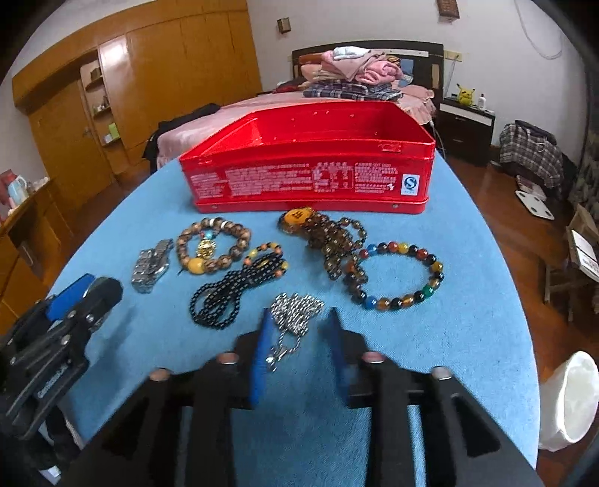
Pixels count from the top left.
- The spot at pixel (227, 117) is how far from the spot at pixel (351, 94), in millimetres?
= 717
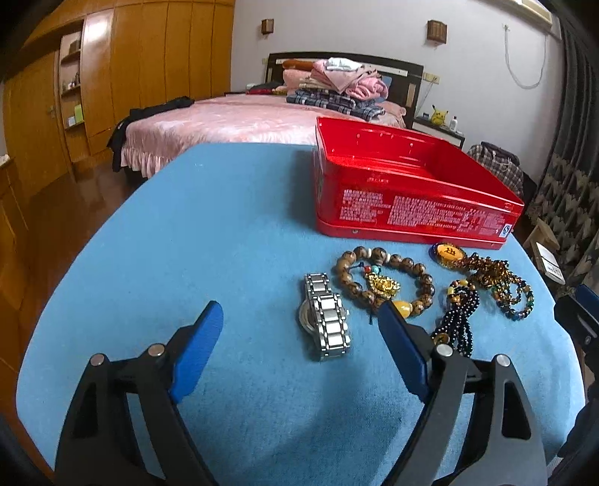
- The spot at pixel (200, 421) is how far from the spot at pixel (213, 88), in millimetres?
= 3811
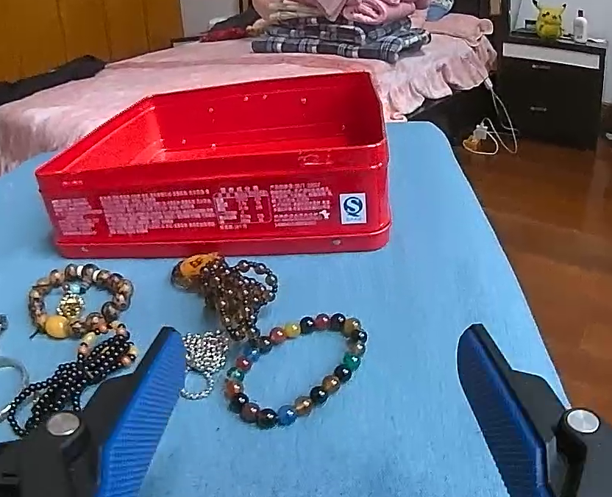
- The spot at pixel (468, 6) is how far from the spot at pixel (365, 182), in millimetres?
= 2266
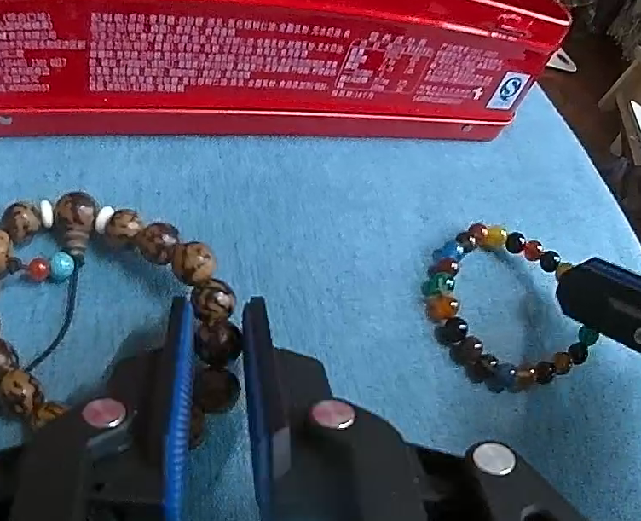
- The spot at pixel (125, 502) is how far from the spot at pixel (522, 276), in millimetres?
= 162
